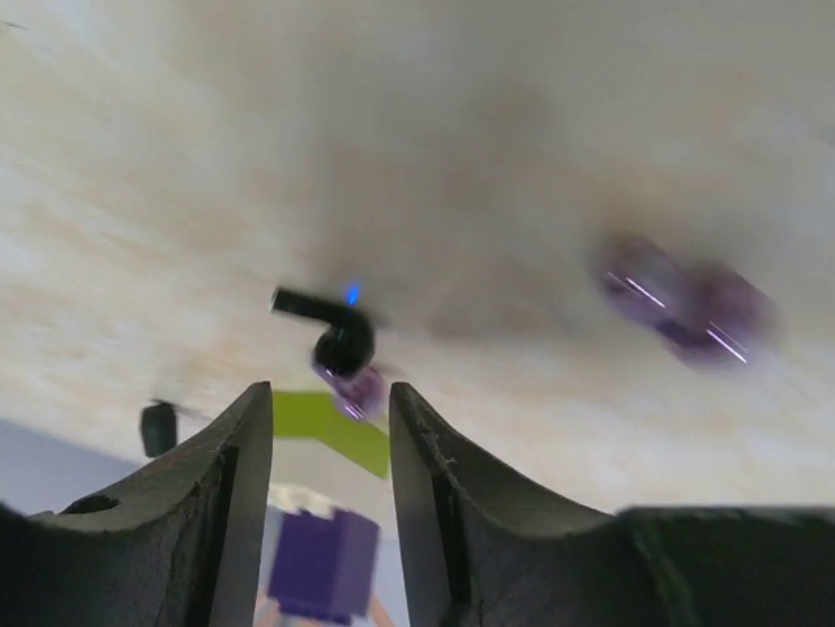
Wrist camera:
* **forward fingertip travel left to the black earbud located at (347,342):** 1.3cm
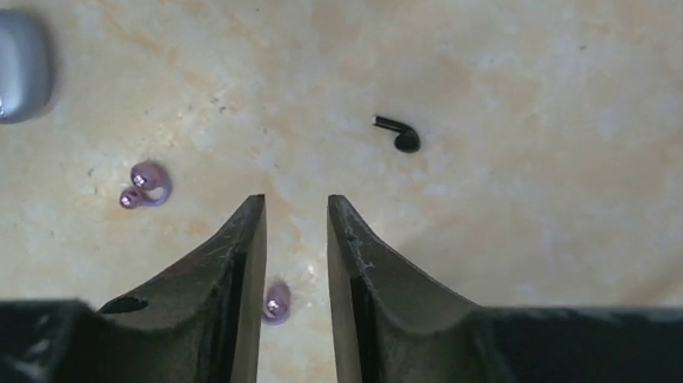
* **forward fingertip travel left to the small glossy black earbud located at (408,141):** 11.1cm
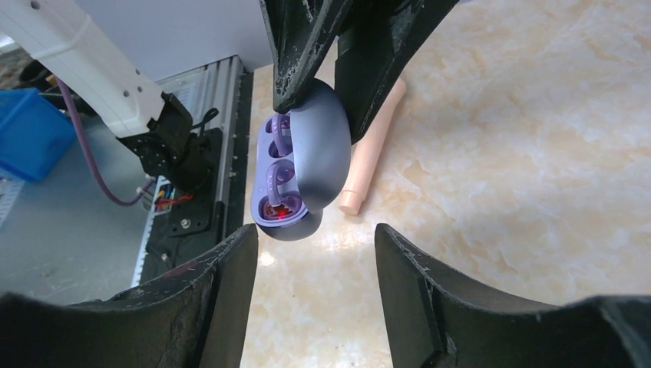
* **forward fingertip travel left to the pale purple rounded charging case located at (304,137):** 0.8cm
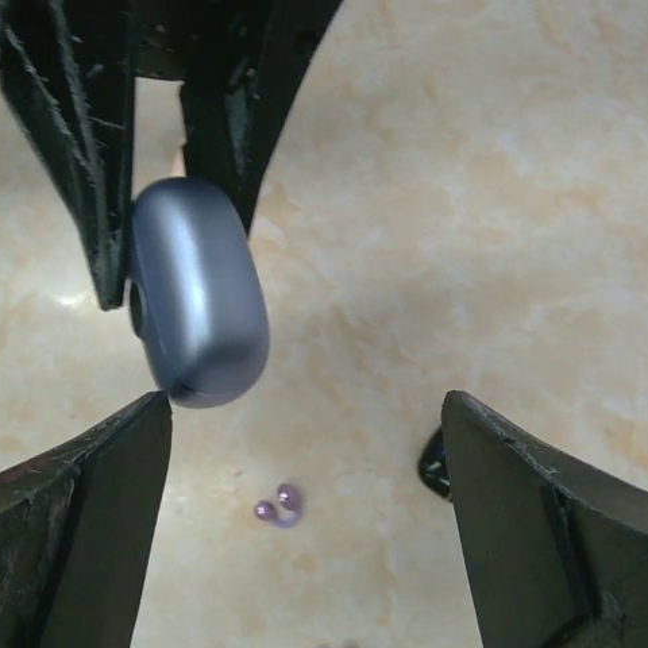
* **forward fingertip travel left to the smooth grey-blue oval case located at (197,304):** 1.6cm
